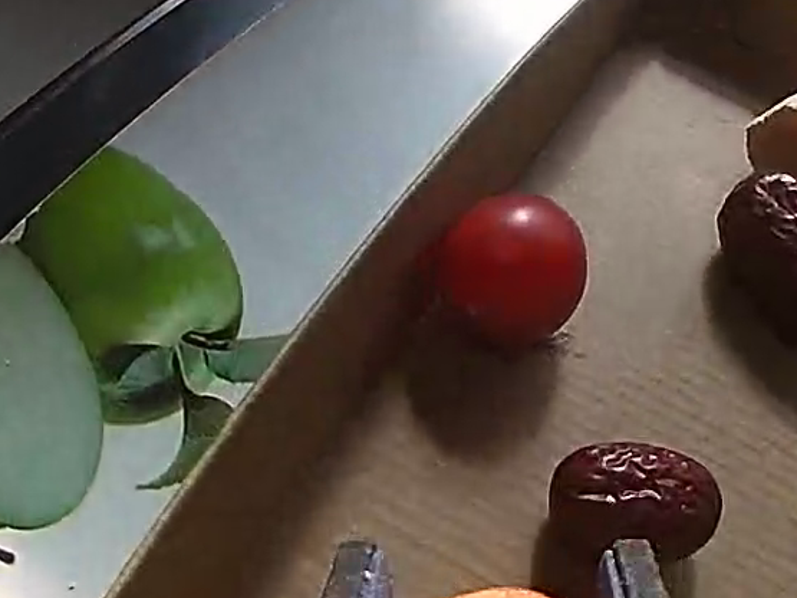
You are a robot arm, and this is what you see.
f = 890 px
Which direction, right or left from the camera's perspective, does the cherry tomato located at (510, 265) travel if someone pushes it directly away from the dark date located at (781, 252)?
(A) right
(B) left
B
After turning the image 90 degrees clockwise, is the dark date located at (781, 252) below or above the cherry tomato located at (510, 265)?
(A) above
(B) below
B
